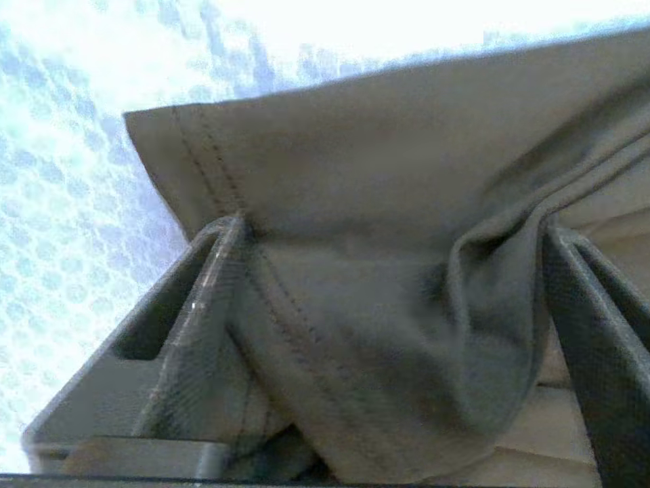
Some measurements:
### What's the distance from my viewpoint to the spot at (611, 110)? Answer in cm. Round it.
~9 cm

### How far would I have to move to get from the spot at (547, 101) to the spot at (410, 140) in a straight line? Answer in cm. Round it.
~3 cm

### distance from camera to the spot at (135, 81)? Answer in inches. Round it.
~5 in

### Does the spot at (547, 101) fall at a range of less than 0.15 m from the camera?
yes

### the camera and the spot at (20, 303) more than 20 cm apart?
no

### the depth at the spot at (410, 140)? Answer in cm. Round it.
~9 cm

